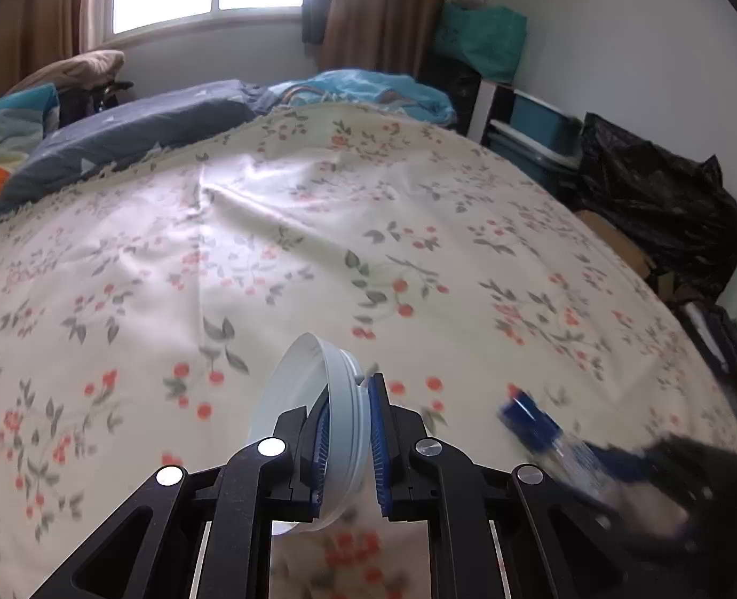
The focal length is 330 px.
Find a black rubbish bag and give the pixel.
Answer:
(660, 206)

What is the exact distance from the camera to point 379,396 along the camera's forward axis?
100 mm

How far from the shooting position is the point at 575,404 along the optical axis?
199 millimetres

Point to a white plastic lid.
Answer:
(317, 386)

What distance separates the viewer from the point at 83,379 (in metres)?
0.167

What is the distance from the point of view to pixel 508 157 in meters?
1.208

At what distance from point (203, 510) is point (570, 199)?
1406 mm

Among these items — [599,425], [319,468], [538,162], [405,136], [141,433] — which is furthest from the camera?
[538,162]

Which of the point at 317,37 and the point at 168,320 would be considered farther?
the point at 317,37

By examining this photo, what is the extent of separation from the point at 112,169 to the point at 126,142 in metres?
0.057

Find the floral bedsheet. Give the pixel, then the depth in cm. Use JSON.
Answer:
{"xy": [298, 238], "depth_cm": 29.4}

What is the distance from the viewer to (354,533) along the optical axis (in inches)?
5.28

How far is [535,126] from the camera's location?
1.072m

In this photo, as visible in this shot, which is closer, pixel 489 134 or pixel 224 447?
pixel 224 447

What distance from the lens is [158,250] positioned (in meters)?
0.278

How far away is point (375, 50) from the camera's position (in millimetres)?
1318

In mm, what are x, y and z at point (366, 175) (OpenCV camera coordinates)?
(-1, -171, 431)

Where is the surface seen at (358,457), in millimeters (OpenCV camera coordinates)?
(-3, 52, 99)

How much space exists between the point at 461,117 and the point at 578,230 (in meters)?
1.206

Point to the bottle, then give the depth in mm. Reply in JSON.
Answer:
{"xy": [538, 425], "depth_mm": 171}

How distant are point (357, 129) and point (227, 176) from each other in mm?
235
